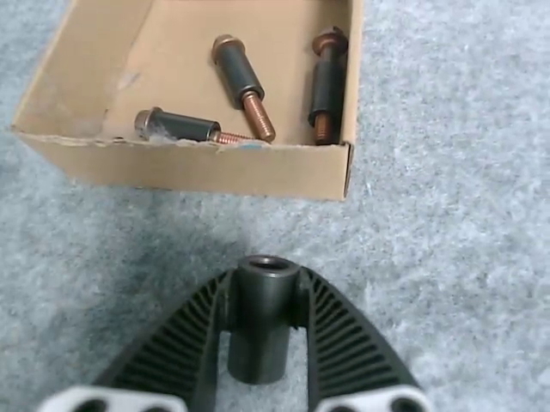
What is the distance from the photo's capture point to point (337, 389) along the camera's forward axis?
8.1cm

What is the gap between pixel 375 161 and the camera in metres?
0.205

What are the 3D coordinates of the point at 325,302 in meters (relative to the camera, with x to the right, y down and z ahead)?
(0.012, 0.028, 0.113)

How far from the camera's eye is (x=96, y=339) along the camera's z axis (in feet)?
0.589

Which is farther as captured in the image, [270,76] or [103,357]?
[270,76]

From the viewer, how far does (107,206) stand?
21.1 centimetres

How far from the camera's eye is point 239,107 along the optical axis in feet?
0.742

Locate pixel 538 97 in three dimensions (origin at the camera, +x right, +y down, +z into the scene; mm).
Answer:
(138, -60, 212)

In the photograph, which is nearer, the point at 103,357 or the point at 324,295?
the point at 324,295

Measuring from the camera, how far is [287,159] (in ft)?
0.545

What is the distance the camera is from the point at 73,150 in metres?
0.184

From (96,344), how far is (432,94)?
0.216m

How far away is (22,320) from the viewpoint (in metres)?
0.188

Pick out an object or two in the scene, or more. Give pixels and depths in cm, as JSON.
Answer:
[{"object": "sleeve", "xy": [259, 344], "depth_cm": 12.2}]

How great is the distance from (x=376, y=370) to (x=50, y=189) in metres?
0.209

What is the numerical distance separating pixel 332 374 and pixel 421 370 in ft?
0.302

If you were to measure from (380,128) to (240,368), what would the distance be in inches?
5.80

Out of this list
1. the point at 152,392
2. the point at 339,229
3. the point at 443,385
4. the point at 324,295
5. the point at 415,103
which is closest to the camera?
the point at 152,392
